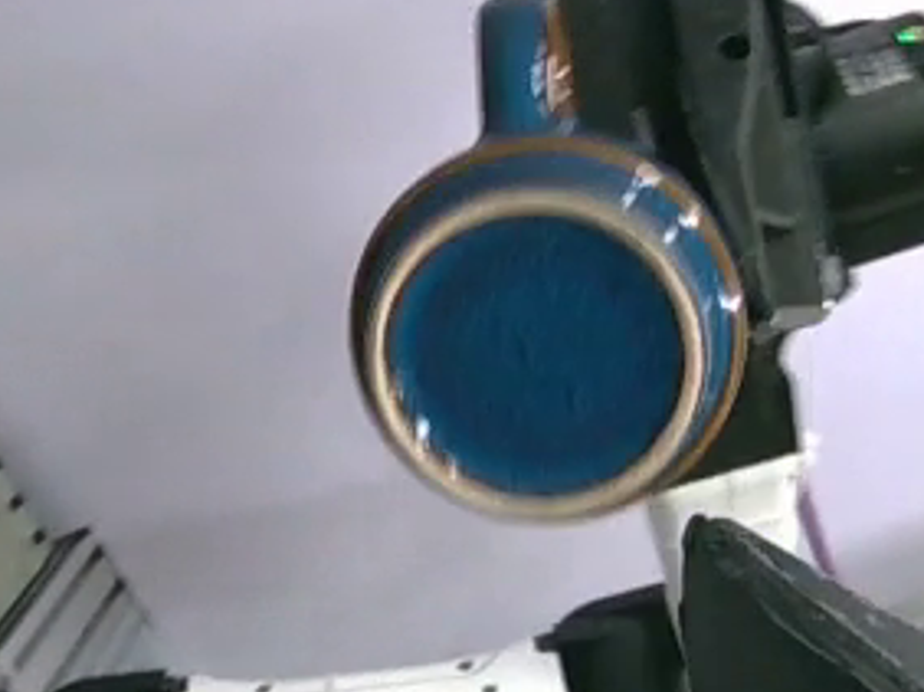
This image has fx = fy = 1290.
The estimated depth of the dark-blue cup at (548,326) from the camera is 191 mm.
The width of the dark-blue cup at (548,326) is 58 mm.
